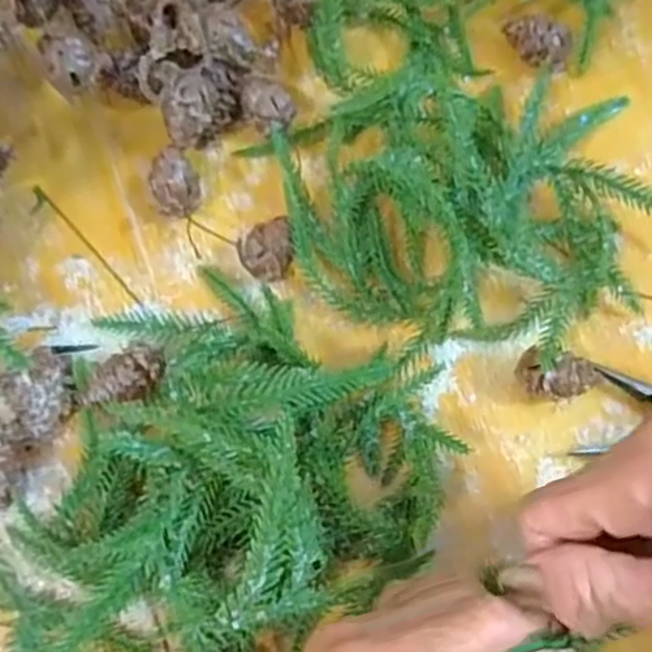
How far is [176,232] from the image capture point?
381 millimetres

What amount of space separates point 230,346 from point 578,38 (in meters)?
0.226

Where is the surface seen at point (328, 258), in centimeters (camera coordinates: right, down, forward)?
(0.2, -2.9, 35.7)

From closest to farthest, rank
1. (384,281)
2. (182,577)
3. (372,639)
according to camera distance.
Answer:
(372,639), (182,577), (384,281)

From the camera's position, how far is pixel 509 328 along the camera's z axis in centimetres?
33.8

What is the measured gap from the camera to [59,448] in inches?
13.39

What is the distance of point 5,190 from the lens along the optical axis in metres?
0.402

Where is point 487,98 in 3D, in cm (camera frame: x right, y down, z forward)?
(8.2, -11.2, 39.5)

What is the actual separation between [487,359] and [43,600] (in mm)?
210

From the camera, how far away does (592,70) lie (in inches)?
15.46

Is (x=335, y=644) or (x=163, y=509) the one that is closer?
(x=335, y=644)

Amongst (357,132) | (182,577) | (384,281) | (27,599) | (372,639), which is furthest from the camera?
(357,132)

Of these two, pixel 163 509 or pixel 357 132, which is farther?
pixel 357 132

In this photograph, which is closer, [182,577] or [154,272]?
[182,577]

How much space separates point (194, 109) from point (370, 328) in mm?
125

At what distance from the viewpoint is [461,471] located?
1.038 feet

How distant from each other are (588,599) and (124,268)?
26.2 centimetres

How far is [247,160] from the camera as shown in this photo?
0.392 meters

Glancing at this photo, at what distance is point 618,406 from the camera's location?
1.051ft

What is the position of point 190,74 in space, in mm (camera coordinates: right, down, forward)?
(-58, -108, 366)

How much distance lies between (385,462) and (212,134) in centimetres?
18.6

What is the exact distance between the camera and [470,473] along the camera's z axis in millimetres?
316

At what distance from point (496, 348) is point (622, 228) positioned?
0.280ft
